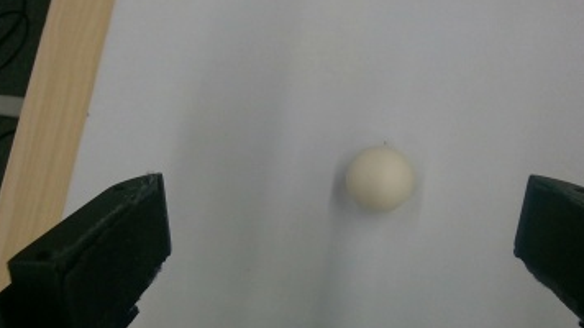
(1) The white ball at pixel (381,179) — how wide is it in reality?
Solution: roughly 37mm
